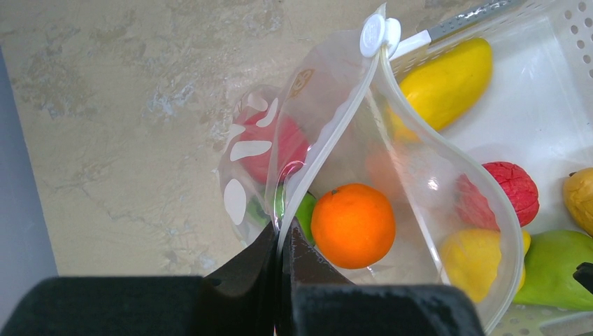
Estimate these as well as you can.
> Camera distance of pixel (577,171)? Report lengths in mm.
Roughly 303 mm.
> In this picture, how far from the camera is pixel (168,190)? Report lengths in mm.
That's 385 mm.
> Which one's further back, pixel (330,267) or pixel (530,141)?
Pixel (530,141), by depth.
> What's the range from the camera to pixel (482,141)? Report lengths in mm.
The depth is 316 mm.
> Judging by depth only, is pixel (572,16) nearer to the viewer than pixel (194,172)? (yes/no)
Yes.
> How far is pixel (577,171) to pixel (482,141)? Report lengths in mm.
The distance is about 96 mm.
> Distance of pixel (572,16) relative to pixel (168,190)? Report lengths in mm.
It's about 466 mm.
